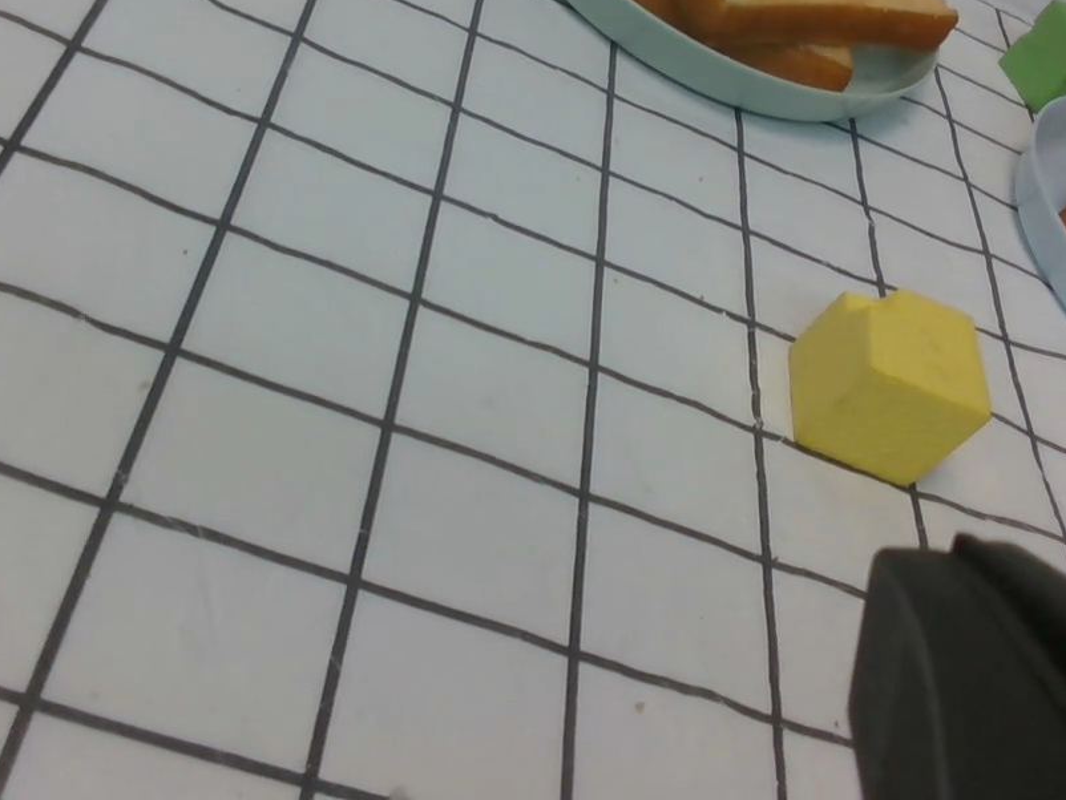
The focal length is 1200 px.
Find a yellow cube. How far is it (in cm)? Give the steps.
Pixel: (884, 359)
Endpoints: (885, 297), (894, 483)
Apparent size = √((894 - 885)² + (483 - 297)²) = 186 px
True size ≈ 4.8 cm
Depth = focal length · true size / apparent size = 1200 · 4.8 / 186 = 31.0 cm
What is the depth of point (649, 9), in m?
0.398
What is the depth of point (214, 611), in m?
0.213
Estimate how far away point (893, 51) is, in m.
0.441
